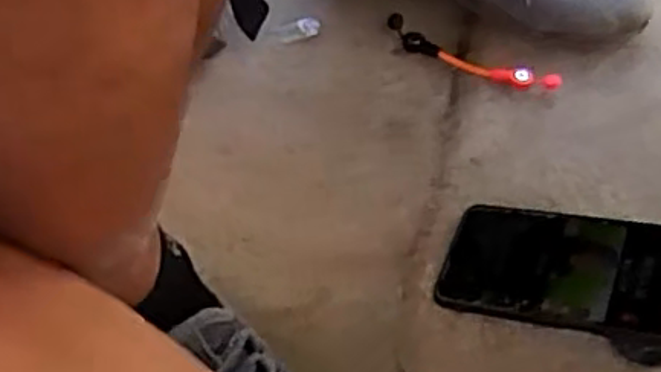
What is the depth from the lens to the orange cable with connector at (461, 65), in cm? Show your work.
Edge pixels: (386, 21), (558, 87)
Physical size across the view ~ 14.3 cm
Size in the image = sqrt((558 - 386)**2 + (87 - 21)**2) = 184 px
Focal length ~ 880 px
Depth = focal length * physical size / size in the image = 880 * 14.3 / 184 = 68.4 cm
